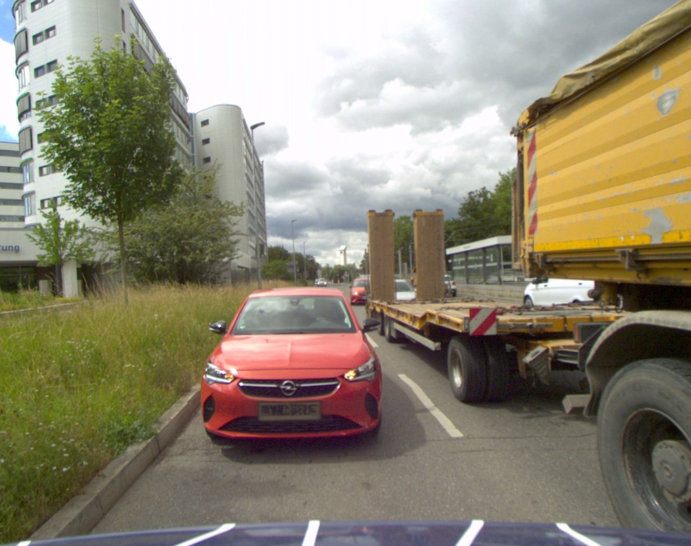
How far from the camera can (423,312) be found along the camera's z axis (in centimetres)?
1032

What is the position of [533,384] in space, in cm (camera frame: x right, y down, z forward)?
(183, 111, 487)

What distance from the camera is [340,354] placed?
4.77 m

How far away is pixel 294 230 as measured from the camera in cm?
5631

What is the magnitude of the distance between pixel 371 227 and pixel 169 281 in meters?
11.5

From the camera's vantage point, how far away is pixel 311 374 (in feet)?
13.9

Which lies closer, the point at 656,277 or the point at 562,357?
the point at 656,277

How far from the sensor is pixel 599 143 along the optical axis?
265cm

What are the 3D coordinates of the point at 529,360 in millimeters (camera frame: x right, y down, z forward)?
(1992, 958, 5412)

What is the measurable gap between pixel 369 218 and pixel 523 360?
9.41 metres

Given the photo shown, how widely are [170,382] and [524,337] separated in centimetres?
434

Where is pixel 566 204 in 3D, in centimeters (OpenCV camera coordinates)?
(131, -41, 300)

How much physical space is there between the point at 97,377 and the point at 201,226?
45.4ft

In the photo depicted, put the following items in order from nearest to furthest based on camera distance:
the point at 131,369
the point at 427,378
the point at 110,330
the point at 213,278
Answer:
1. the point at 131,369
2. the point at 110,330
3. the point at 427,378
4. the point at 213,278

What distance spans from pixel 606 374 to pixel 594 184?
3.53 ft

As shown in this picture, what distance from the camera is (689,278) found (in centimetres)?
218

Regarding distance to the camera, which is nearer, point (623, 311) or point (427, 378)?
point (623, 311)

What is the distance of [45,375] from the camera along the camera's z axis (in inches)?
212

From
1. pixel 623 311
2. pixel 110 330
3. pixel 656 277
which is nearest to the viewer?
pixel 656 277

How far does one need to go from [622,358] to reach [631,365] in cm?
25

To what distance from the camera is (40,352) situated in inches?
230

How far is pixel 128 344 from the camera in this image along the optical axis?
7.40 meters

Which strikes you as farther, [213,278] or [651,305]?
[213,278]
